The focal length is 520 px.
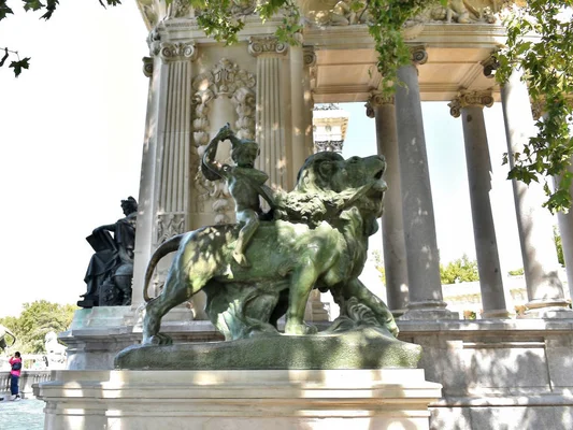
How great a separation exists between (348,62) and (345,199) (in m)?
11.4

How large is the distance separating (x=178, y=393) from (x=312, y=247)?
1814mm

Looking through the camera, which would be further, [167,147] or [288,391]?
[167,147]

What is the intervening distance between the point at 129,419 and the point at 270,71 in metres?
9.15

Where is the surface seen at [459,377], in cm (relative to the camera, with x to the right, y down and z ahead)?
(325, 306, 989)

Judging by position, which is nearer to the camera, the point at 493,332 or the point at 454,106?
the point at 493,332

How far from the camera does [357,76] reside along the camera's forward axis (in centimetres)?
1682

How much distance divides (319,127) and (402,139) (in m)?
12.0

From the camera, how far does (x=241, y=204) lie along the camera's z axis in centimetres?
554

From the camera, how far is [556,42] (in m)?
9.09

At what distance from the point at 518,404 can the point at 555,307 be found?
9.76ft

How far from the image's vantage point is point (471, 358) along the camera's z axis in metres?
9.98

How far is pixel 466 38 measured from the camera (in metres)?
14.2

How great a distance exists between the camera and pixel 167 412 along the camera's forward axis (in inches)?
174

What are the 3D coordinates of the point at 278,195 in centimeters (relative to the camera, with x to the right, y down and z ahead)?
(-8, -21, 545)

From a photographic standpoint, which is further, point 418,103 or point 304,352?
point 418,103

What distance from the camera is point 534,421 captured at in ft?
31.0

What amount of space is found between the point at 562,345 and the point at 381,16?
699cm

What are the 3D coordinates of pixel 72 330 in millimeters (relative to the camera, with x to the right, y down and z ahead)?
(-4436, 2396, 10742)

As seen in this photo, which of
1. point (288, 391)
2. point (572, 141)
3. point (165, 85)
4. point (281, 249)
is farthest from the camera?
point (165, 85)

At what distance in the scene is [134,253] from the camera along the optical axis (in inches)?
451

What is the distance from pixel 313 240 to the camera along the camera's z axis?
5.18 metres

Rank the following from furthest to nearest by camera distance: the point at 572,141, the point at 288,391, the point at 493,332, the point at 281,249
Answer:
the point at 493,332
the point at 572,141
the point at 281,249
the point at 288,391
